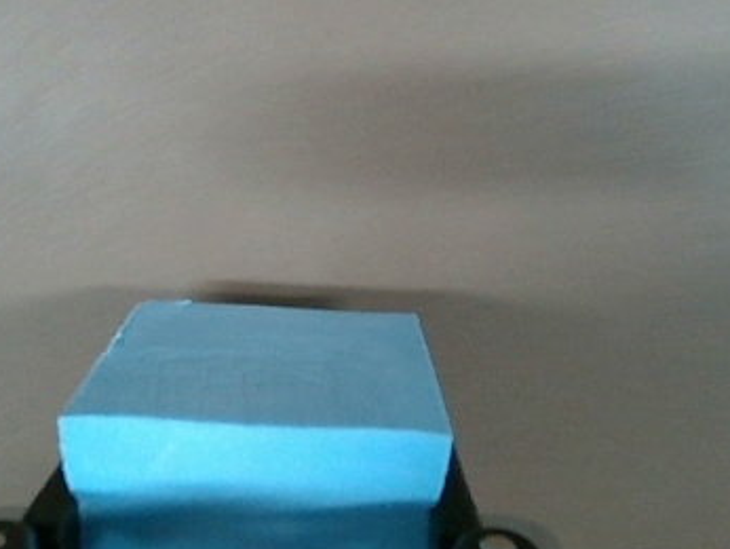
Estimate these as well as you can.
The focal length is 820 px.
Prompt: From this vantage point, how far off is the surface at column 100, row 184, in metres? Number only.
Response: 0.197

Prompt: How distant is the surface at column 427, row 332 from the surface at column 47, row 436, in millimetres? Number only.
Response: 100

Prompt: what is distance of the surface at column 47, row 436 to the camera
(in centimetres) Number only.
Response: 20.8

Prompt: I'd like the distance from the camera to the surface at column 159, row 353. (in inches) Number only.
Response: 6.0

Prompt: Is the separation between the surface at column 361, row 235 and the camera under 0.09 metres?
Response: no

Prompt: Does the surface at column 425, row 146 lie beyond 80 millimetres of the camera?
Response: yes

